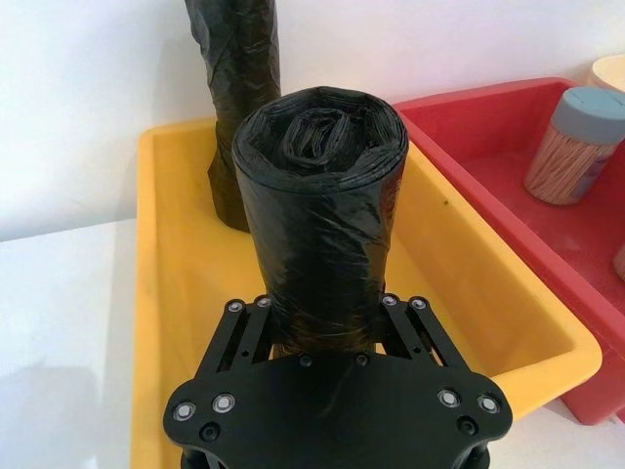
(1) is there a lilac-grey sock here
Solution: no
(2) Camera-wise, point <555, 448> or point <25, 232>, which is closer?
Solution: point <555, 448>
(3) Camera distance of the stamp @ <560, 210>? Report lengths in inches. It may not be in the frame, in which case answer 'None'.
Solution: None
